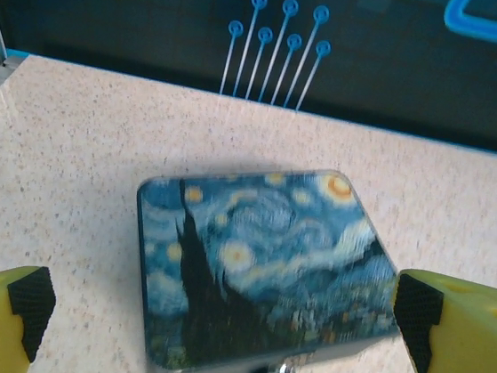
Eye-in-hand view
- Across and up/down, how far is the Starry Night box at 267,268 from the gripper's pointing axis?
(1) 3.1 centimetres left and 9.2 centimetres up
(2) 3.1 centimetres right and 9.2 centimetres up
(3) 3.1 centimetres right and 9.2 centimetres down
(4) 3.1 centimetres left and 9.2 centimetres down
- (3)
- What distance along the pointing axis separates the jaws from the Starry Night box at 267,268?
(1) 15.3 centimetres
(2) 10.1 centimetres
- (2)
